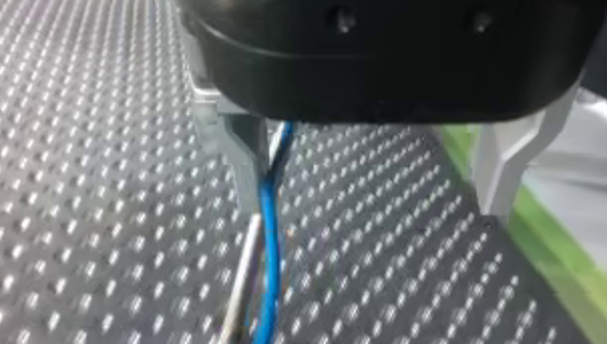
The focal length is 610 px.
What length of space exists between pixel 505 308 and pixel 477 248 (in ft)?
0.179

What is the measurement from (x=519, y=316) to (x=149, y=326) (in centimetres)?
19.1

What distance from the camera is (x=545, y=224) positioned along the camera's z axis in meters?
0.416

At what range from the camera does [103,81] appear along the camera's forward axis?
0.434 meters

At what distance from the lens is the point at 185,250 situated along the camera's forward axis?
0.301 metres

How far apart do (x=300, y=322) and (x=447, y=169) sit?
216mm

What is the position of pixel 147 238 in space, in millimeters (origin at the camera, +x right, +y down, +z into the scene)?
(-76, 32, 302)

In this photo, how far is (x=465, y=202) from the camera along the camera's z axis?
1.358 ft

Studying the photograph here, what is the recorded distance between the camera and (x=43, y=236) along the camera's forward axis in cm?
28.7

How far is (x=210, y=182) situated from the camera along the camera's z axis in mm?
360

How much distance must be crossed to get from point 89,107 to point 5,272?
0.160m

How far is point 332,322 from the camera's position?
28.2 centimetres

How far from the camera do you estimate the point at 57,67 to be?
0.435 metres

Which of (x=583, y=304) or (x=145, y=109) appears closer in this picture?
(x=583, y=304)

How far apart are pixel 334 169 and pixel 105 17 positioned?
0.273 m

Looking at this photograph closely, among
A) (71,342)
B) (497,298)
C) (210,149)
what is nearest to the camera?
(71,342)

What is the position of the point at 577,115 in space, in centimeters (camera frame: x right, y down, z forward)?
(32.6, -6.7, 71.6)

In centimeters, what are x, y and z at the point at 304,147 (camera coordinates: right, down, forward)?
(0.1, -1.7, 42.5)

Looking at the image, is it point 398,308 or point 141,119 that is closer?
point 398,308

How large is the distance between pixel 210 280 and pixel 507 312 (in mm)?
157

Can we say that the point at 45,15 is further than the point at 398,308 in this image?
Yes

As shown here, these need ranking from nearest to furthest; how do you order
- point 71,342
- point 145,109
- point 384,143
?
point 71,342 → point 145,109 → point 384,143

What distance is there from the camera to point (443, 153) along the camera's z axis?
47.5cm
